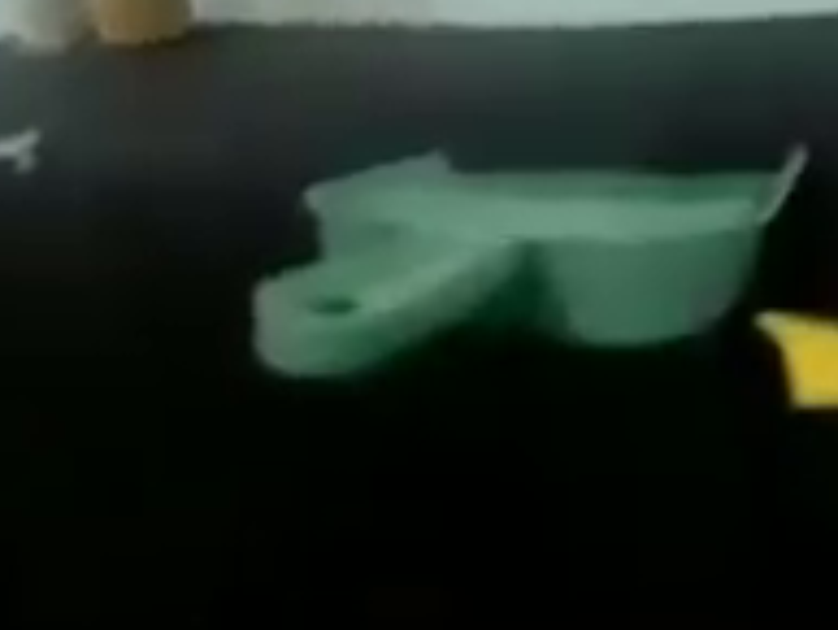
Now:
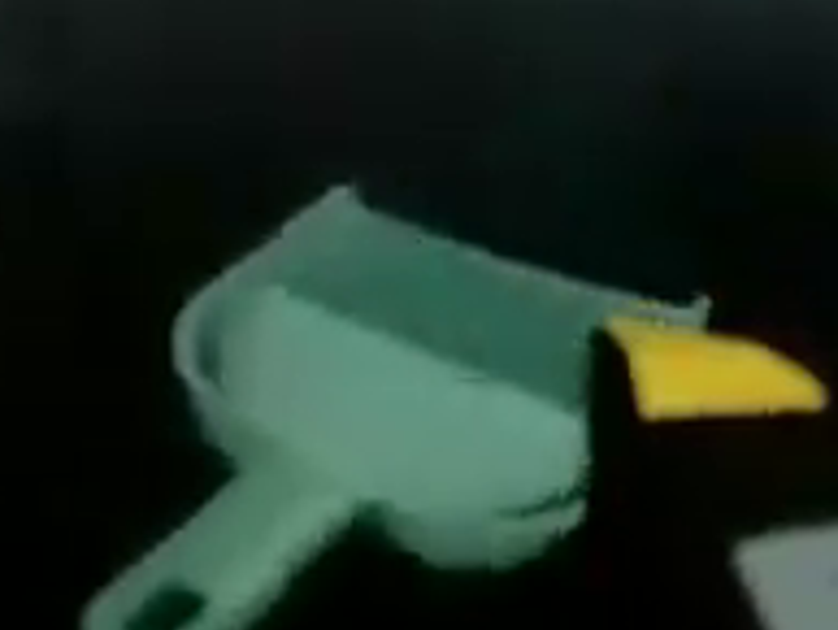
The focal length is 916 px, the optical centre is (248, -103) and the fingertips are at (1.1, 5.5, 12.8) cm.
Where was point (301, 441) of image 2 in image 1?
[444, 229]
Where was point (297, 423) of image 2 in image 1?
[436, 223]
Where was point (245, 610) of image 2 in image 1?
[408, 314]
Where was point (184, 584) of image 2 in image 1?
[338, 294]
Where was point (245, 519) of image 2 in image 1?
[399, 258]
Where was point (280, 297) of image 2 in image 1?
[393, 187]
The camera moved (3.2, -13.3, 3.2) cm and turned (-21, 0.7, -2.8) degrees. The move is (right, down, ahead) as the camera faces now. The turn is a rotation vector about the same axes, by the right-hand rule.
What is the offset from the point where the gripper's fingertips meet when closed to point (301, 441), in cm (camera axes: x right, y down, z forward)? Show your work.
Same point in image 1: (444, 229)
Lens distortion: too large to triangulate
Estimated depth ≈ 20.0 cm
Right of the camera ≈ 1.3 cm
Down from the camera ≈ 13.6 cm
Offset = (right, down, depth) − fingertips = (1.3, 13.6, 20.0) − (1.1, 5.5, 12.8) = (0.2, 8.1, 7.2) cm
Between the fingers? no
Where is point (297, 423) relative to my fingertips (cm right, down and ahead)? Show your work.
Same point in image 1: (436, 223)
Lens distortion: too large to triangulate
Estimated depth ≈ 20.9 cm
Right of the camera ≈ 1.3 cm
Down from the camera ≈ 13.6 cm
Offset = (right, down, depth) − fingertips = (1.3, 13.6, 20.9) − (1.1, 5.5, 12.8) = (0.2, 8.1, 8.1) cm
Between the fingers? no
